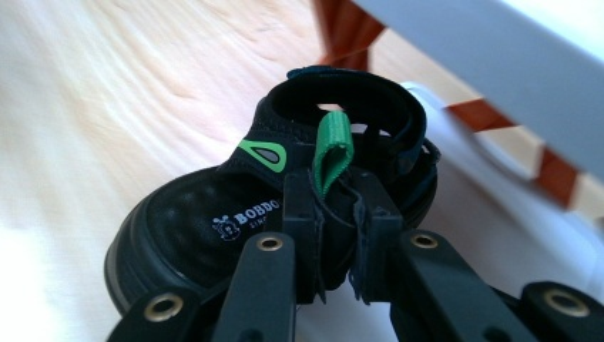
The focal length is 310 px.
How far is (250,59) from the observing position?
300mm

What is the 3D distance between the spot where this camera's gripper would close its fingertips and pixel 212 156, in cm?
13.5

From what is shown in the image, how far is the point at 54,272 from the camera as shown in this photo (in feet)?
0.520

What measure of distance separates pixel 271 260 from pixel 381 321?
143 millimetres

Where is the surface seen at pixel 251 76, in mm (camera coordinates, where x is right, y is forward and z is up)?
(-46, 286, 87)

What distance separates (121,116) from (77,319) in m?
0.136

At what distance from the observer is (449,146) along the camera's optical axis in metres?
0.290

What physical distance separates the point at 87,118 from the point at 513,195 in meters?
0.348

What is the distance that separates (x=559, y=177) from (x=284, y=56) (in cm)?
27.9

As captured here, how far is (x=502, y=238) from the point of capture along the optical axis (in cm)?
24.2

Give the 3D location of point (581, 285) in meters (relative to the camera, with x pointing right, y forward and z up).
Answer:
(0.215, 0.237, -0.088)

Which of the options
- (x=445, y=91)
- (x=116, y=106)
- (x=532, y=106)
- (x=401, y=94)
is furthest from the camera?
(x=445, y=91)

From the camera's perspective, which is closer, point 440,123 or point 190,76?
point 190,76

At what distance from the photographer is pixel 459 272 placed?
6.0 centimetres

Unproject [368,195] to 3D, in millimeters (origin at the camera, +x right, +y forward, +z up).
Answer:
(18, 84, -7)

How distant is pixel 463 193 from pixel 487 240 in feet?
0.138

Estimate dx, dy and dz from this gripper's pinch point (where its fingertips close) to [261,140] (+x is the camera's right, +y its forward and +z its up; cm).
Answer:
(-2.4, 0.6, 1.8)

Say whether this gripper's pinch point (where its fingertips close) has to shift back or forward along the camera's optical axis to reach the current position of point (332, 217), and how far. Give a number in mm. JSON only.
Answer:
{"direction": "back", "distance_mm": 28}

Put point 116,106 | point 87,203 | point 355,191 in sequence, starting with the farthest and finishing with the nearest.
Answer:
point 116,106 > point 87,203 > point 355,191

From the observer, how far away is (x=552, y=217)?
10.68 inches

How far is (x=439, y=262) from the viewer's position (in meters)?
0.063

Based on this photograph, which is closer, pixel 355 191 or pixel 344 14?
pixel 355 191

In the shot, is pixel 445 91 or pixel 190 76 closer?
pixel 190 76

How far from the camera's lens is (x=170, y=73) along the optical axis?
0.261 meters

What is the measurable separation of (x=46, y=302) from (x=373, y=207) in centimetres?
17.0

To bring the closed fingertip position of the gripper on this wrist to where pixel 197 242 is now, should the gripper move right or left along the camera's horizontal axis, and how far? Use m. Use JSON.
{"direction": "left", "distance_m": 0.040}

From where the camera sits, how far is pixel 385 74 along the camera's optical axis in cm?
34.5
